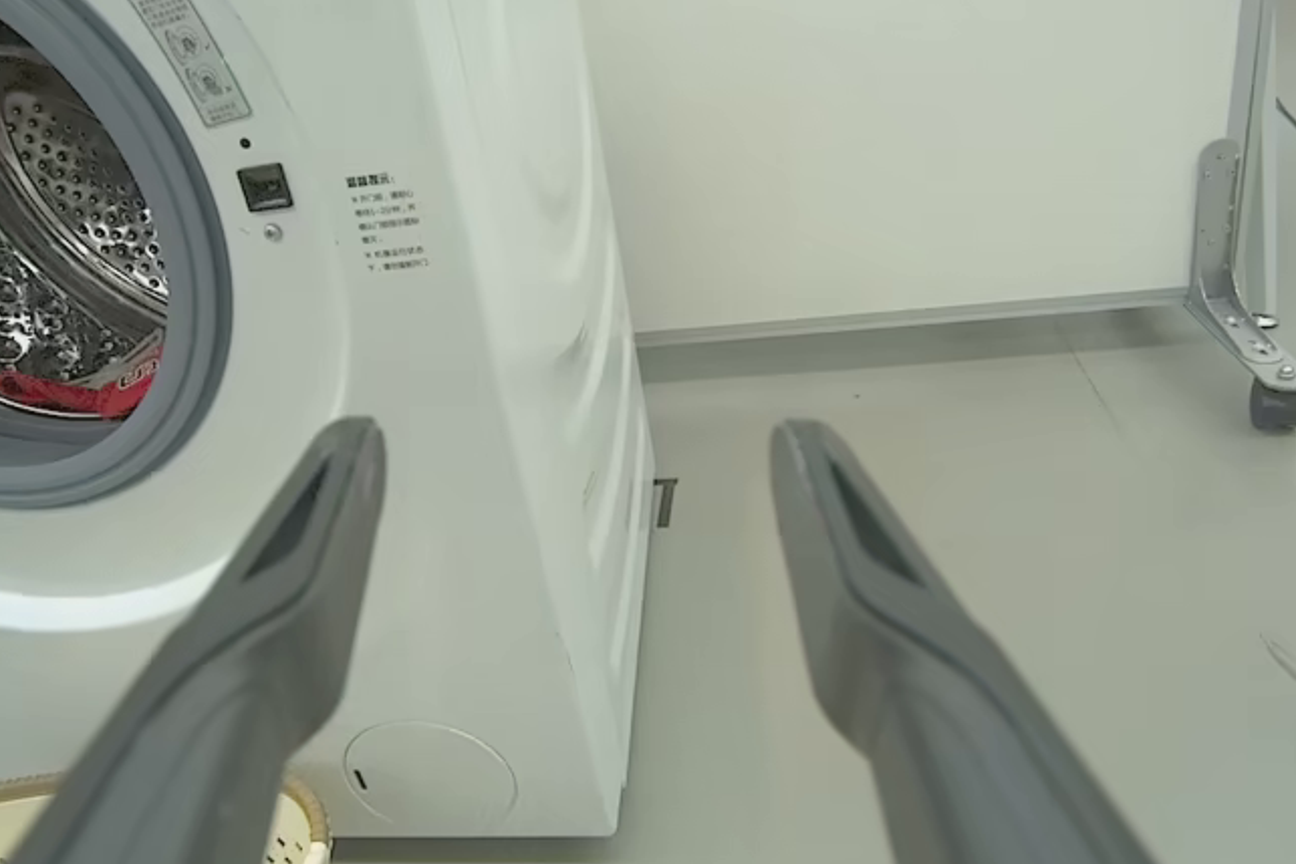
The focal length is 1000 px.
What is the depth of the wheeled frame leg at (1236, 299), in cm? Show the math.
Actual size ≈ 26.0 cm
Opposite edges: (1197, 169), (1275, 430)
Size in pixels = √((1275 − 1197)² + (430 − 169)²) = 272 px
Depth = focal length × actual size / size in pixels = 1000 × 26.0 / 272 = 95.6 cm
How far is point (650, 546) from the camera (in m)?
0.926
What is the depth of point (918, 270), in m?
1.026
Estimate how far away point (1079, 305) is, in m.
1.030
